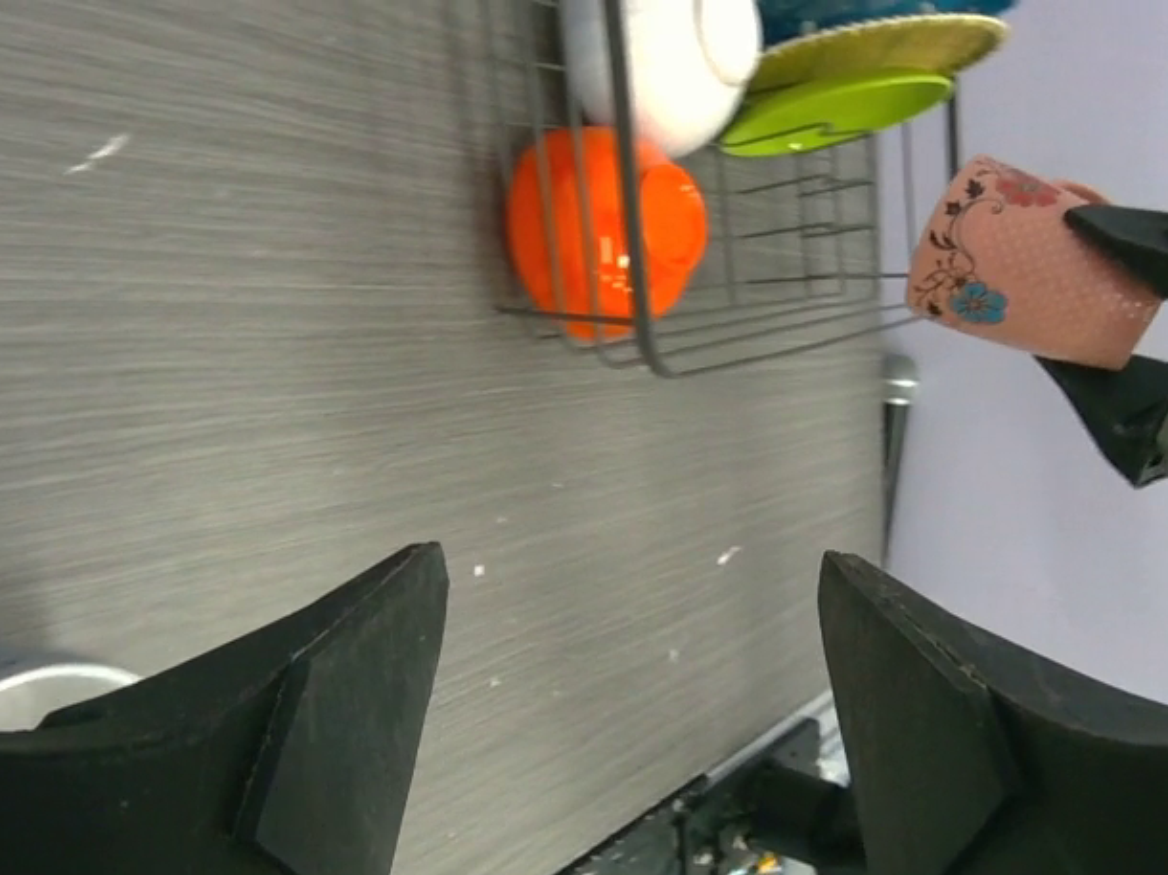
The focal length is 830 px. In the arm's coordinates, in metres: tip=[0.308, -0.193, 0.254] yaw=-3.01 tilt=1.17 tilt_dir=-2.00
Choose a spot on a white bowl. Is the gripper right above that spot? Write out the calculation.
White bowl: at (692, 37)
Spot straight below the gripper: (118, 520)
Gap right in the picture ≈ 0.220 m
Gap up in the picture ≈ 0.238 m
Picture right, in the arm's axes = (cos(yaw), sin(yaw)) = (cos(-3.01), sin(-3.01)) = (-0.991, -0.131)
Picture up, in the arm's axes = (-sin(yaw), cos(yaw)) = (0.131, -0.991)
Move = gap right × picture right + gap up × picture up = 0.220 × (-0.991, -0.131) + 0.238 × (0.131, -0.991) = (-0.187, -0.265) m
Goal = tip + move = (0.308, -0.193) + (-0.187, -0.265) = (0.121, -0.458) m
Length of the move = √((-0.187)² + (-0.265)²) = 0.324 m
Lined up (within 0.02 m)? 0.324 ≥ 0.02, so no
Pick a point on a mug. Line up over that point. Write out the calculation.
Mug: at (1011, 282)
Spot straight below the gripper: (118, 520)
Gap right in the picture ≈ 0.283 m
Gap up in the picture ≈ 0.107 m
Picture right, in the arm's axes = (cos(yaw), sin(yaw)) = (cos(-3.01), sin(-3.01)) = (-0.991, -0.131)
Picture up, in the arm's axes = (-sin(yaw), cos(yaw)) = (0.131, -0.991)
Move = gap right × picture right + gap up × picture up = 0.283 × (-0.991, -0.131) + 0.107 × (0.131, -0.991) = (-0.266, -0.143) m
Goal = tip + move = (0.308, -0.193) + (-0.266, -0.143) = (0.042, -0.336) m
Length of the move = √((-0.266)² + (-0.143)²) = 0.302 m
Already lined up (within 0.02 m)? 0.302 ≥ 0.02, so no
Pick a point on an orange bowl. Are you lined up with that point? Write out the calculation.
Orange bowl: at (579, 291)
Spot straight below the gripper: (118, 520)
Gap right in the picture ≈ 0.179 m
Gap up in the picture ≈ 0.106 m
Picture right, in the arm's axes = (cos(yaw), sin(yaw)) = (cos(-3.01), sin(-3.01)) = (-0.991, -0.131)
Picture up, in the arm's axes = (-sin(yaw), cos(yaw)) = (0.131, -0.991)
Move = gap right × picture right + gap up × picture up = 0.179 × (-0.991, -0.131) + 0.106 × (0.131, -0.991) = (-0.164, -0.128) m
Goal = tip + move = (0.308, -0.193) + (-0.164, -0.128) = (0.144, -0.321) m
Length of the move = √((-0.164)² + (-0.128)²) = 0.208 m
Lined up (within 0.02 m)? 0.208 ≥ 0.02, so no
